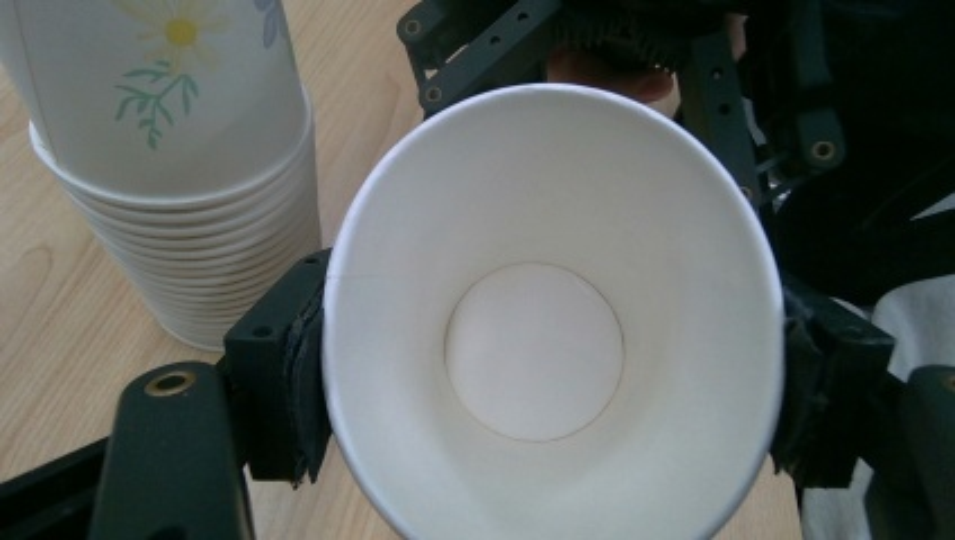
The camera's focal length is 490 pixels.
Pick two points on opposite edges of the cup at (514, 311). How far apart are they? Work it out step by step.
Actual size ≈ 7.1 cm
Edges: (325, 311), (782, 311)
Size in the image = 782 − 325 = 457 px
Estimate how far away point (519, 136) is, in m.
0.09
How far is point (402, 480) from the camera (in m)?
0.07
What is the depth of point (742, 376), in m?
0.08
